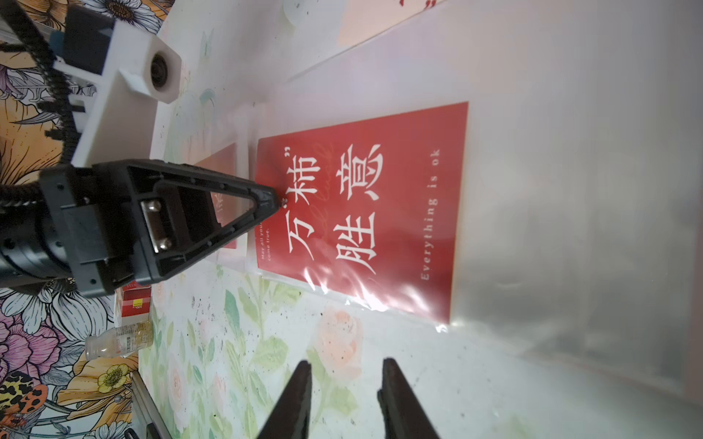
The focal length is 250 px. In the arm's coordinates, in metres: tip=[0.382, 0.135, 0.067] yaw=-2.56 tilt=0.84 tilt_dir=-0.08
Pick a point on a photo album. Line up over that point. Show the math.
Photo album: at (533, 151)
Spot straight below the gripper: (413, 328)
Offset right in the picture ≈ 0.053 m
Offset up in the picture ≈ 0.081 m
Picture right, in the arm's axes = (cos(yaw), sin(yaw)) = (cos(-2.56), sin(-2.56)) = (-0.836, -0.549)
Picture up, in the arm's axes = (-sin(yaw), cos(yaw)) = (0.549, -0.836)
Move = offset right * picture right + offset up * picture up = 0.053 * (-0.836, -0.549) + 0.081 * (0.549, -0.836) = (0.000, -0.097) m
Target = tip + move = (0.382, 0.135) + (0.000, -0.097) = (0.382, 0.038) m
Length of the move = sqrt(0.000^2 + (-0.097)^2) = 0.097 m
Lined up before moving (within 0.02 m)? 0.097 >= 0.02, so no
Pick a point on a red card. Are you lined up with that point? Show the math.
Red card: at (364, 213)
Spot straight below the gripper: (413, 328)
Offset right in the picture ≈ -0.028 m
Offset up in the picture ≈ 0.060 m
Picture right, in the arm's axes = (cos(yaw), sin(yaw)) = (cos(-2.56), sin(-2.56)) = (-0.836, -0.549)
Picture up, in the arm's axes = (-sin(yaw), cos(yaw)) = (0.549, -0.836)
Move = offset right * picture right + offset up * picture up = -0.028 * (-0.836, -0.549) + 0.060 * (0.549, -0.836) = (0.056, -0.035) m
Target = tip + move = (0.382, 0.135) + (0.056, -0.035) = (0.438, 0.100) m
Length of the move = sqrt(0.056^2 + (-0.035)^2) = 0.066 m
Lined up (within 0.02 m)? 0.066 >= 0.02, so no
